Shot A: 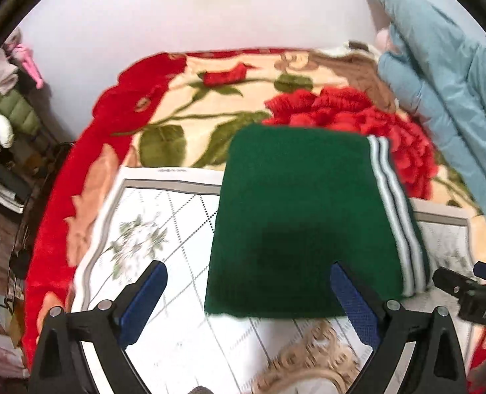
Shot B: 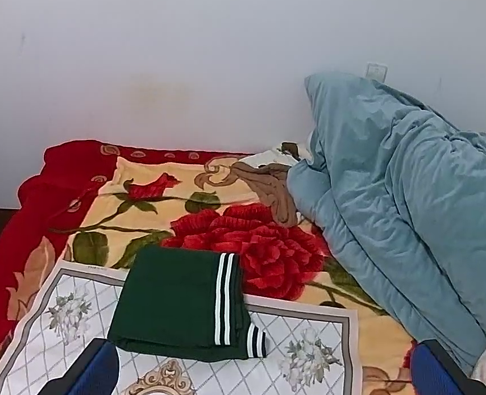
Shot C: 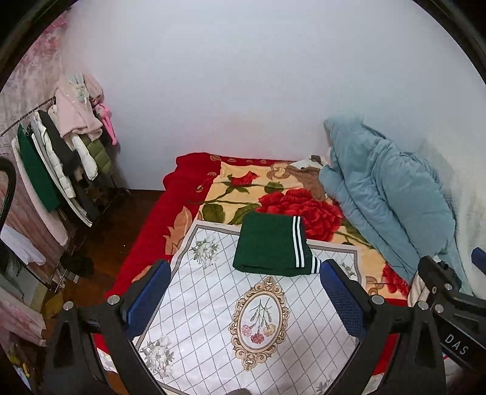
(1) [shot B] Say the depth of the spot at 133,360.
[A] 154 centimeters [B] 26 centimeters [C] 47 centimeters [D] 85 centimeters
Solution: [D] 85 centimeters
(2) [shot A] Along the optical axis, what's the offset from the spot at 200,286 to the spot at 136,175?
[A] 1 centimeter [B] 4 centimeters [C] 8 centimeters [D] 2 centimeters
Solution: [C] 8 centimeters
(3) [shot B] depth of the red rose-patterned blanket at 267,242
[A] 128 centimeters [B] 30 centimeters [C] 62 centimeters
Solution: [A] 128 centimeters
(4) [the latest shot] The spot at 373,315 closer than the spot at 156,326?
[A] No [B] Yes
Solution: [B] Yes
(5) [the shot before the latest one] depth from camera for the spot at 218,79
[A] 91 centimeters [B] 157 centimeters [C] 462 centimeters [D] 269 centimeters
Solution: [B] 157 centimeters
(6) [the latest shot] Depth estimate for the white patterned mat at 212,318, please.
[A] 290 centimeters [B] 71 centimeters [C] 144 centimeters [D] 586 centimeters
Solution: [B] 71 centimeters
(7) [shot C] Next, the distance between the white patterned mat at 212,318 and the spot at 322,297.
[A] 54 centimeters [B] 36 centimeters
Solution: [A] 54 centimeters
